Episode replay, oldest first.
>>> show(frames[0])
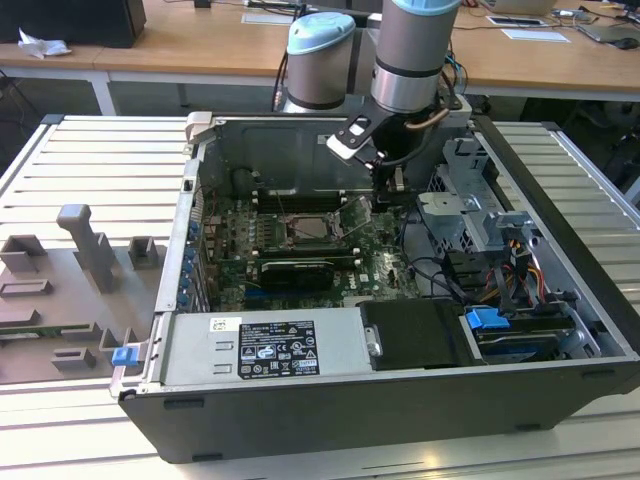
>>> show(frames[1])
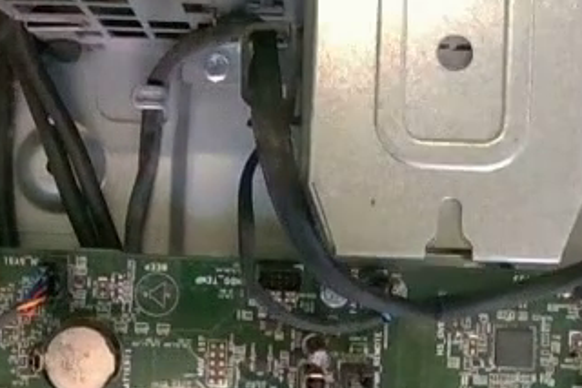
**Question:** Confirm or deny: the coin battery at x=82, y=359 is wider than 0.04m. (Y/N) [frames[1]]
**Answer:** N

